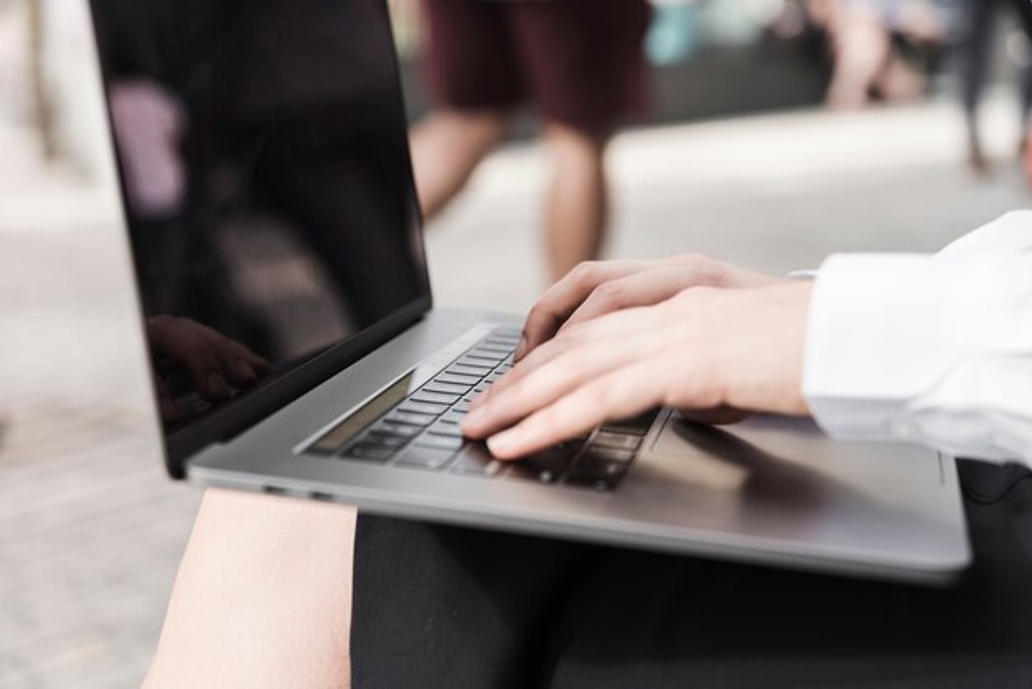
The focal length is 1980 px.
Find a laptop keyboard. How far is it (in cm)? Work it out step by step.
Position in the image: (455, 454)
Edge pixels: (320, 440), (640, 447)
Apparent size = √((640 - 320)² + (447 - 440)²) = 320 px
Physical size ≈ 15.3 cm
Distance from the camera = focal length × physical size / apparent size = 1980 × 15.3 / 320 = 94.7 cm
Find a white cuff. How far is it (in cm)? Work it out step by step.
Position in the image: (874, 340)
Edge pixels: (843, 437), (900, 254)
Apparent size = √((900 - 843)² + (437 - 254)²) = 192 px
Physical size ≈ 8.6 cm
Distance from the camera = focal length × physical size / apparent size = 1980 × 8.6 / 192 = 88.7 cm
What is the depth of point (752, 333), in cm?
89.6
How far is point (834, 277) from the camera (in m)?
0.909
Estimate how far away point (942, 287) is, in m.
0.895
